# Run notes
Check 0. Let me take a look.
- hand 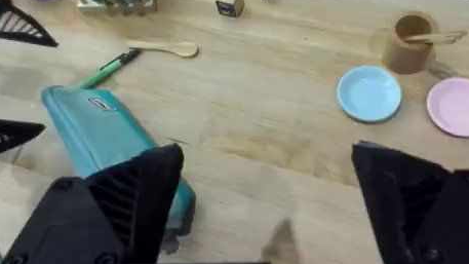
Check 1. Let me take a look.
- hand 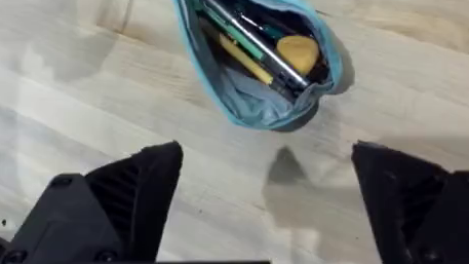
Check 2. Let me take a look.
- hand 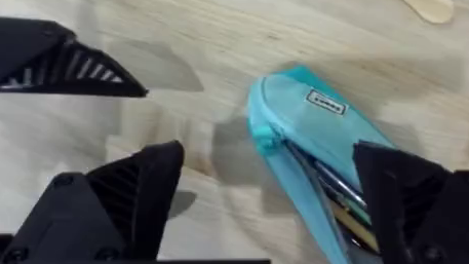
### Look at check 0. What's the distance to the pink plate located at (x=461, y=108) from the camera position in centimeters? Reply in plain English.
Roughly 43.7 cm from the viewpoint.

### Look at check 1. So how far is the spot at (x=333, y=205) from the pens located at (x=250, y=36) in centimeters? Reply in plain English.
Straight line: 18.4 cm.

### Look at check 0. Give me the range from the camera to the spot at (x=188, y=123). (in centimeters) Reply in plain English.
About 50.7 cm.

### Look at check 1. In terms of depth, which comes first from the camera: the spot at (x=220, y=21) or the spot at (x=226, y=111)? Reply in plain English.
Should be the spot at (x=226, y=111).

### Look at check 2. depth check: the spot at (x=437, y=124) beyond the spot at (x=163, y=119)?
nope

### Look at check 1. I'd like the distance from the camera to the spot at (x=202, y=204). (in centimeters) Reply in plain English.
Roughly 41.1 cm.

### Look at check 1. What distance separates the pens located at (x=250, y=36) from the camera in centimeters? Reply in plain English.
Approximately 36.2 cm.

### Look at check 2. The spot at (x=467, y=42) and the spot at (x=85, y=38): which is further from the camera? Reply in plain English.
The spot at (x=85, y=38) sits farther back.

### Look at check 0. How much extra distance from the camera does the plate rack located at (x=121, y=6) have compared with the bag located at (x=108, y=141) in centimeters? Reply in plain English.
By about 16.6 cm.

